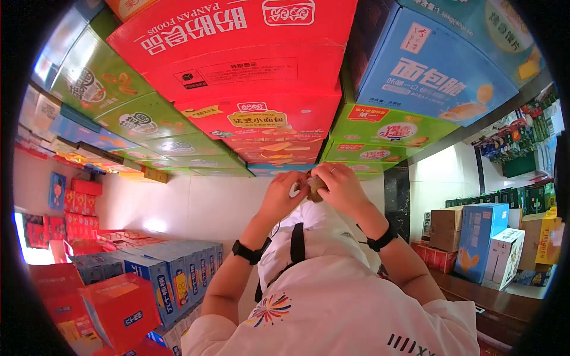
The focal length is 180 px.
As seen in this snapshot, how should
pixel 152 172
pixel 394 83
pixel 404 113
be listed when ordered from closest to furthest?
pixel 394 83, pixel 404 113, pixel 152 172

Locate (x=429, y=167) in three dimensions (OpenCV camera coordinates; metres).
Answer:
(1.277, -0.088, 1.329)

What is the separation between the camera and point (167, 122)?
0.468 meters

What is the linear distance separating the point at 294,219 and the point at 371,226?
0.632m

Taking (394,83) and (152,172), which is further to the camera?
(152,172)

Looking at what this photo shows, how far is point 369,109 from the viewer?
404 millimetres

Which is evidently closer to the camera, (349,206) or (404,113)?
(349,206)

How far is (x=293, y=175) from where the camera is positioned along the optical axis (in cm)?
35.5

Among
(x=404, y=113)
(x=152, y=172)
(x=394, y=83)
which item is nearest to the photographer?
(x=394, y=83)

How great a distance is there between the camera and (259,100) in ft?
1.219

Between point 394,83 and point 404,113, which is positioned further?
point 404,113

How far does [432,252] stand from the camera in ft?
2.974

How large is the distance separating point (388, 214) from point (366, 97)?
46.98 inches

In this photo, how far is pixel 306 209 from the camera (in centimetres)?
82.6

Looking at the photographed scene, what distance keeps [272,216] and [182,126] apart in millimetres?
435

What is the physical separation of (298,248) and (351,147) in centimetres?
44.1

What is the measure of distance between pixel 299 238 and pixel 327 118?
309mm

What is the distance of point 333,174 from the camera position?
1.036ft

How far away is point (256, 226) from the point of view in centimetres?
34.2

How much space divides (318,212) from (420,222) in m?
1.143

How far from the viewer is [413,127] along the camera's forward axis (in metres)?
0.462

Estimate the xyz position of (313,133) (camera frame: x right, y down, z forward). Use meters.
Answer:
(0.068, -0.131, 0.540)

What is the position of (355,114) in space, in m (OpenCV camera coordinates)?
(0.168, -0.161, 0.433)
